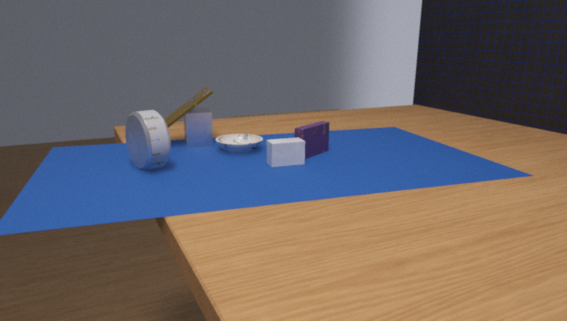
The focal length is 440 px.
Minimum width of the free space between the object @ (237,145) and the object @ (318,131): 6.5 cm
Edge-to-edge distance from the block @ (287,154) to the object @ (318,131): 0.4 cm
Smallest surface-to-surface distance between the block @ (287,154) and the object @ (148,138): 14.2 cm
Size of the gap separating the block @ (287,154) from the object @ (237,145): 5.3 cm
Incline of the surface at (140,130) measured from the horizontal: 89 degrees
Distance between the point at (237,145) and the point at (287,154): 9.8 cm
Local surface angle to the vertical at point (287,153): 0 degrees
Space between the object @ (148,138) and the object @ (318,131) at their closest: 19.3 cm
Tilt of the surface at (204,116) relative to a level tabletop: 89 degrees
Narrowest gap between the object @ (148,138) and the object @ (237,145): 10.7 cm
